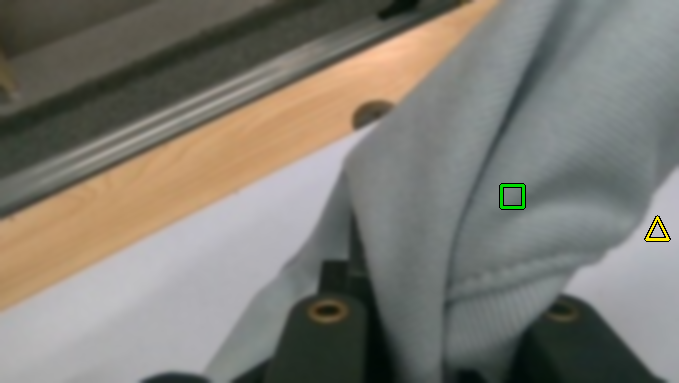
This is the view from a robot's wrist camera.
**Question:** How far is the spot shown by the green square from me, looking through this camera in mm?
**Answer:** Around 68mm.

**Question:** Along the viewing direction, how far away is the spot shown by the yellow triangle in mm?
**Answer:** It's 357mm away.

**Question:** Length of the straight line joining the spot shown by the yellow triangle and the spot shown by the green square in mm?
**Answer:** Around 364mm, point to point.

